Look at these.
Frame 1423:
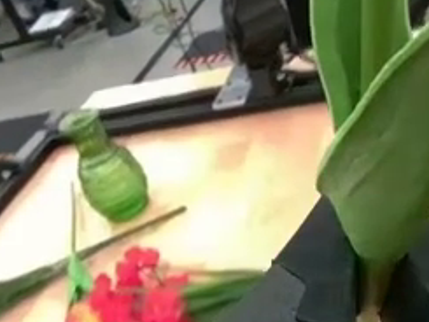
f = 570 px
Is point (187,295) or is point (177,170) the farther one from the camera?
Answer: point (177,170)
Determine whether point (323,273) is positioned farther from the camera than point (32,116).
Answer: no
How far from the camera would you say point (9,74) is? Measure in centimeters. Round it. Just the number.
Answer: 437
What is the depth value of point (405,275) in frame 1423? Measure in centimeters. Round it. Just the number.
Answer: 7
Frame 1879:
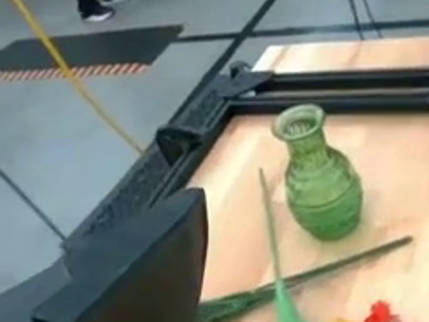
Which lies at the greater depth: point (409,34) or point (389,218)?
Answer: point (409,34)
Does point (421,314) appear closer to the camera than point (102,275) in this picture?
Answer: no
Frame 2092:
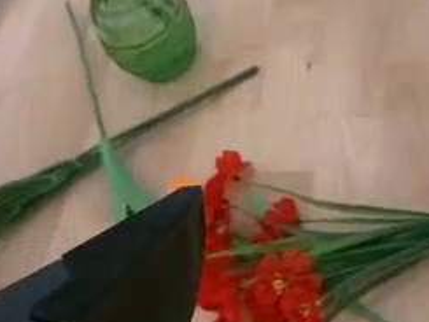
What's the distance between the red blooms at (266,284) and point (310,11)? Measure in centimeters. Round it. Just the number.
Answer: 24
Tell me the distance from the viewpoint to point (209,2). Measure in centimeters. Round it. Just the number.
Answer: 50
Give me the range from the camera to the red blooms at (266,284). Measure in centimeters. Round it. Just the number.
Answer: 33
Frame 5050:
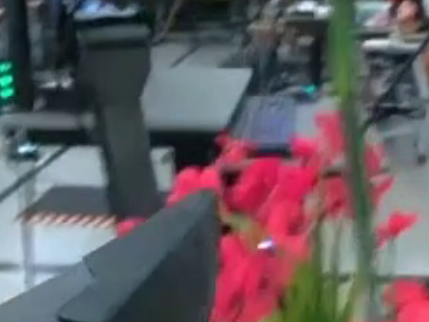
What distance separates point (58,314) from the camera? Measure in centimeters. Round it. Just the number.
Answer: 7
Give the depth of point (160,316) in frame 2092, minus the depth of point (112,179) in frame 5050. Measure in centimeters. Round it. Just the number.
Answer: -46
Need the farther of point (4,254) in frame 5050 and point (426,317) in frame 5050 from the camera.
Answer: point (4,254) in frame 5050
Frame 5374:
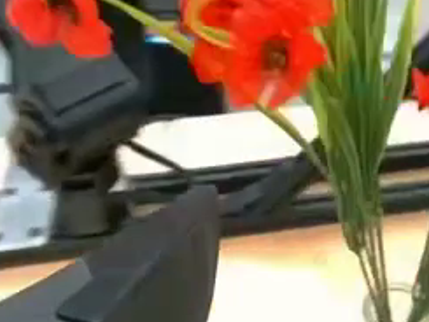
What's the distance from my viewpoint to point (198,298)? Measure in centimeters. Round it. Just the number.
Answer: 9
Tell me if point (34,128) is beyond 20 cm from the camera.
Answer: yes
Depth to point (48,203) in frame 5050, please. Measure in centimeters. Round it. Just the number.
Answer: 332
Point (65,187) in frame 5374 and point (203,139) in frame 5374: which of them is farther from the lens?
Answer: point (203,139) in frame 5374
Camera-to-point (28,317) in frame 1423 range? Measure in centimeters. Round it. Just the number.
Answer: 62
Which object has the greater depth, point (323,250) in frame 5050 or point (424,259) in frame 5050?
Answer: point (424,259) in frame 5050
